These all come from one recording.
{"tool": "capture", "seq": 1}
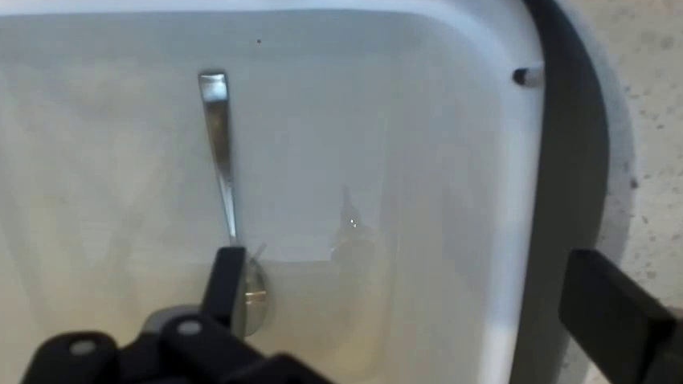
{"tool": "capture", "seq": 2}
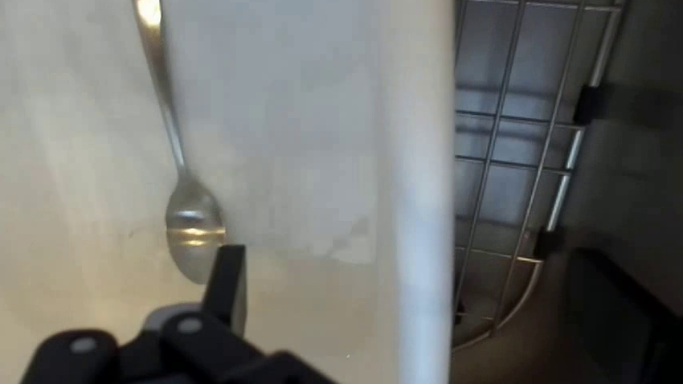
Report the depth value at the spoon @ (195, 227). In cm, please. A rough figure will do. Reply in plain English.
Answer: Depth: 36 centimetres.
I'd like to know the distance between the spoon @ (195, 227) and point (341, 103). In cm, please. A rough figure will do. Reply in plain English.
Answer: Looks like 12 centimetres.
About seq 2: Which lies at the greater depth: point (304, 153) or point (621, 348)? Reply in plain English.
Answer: Point (304, 153) is more distant.
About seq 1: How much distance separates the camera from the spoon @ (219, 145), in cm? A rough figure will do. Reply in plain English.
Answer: Roughly 38 centimetres.
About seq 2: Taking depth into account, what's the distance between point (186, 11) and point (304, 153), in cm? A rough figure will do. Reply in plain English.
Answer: Close to 10 centimetres.
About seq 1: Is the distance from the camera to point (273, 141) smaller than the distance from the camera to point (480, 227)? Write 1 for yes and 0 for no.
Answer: 0
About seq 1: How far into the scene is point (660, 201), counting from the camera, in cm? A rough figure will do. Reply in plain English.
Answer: That's 19 centimetres.
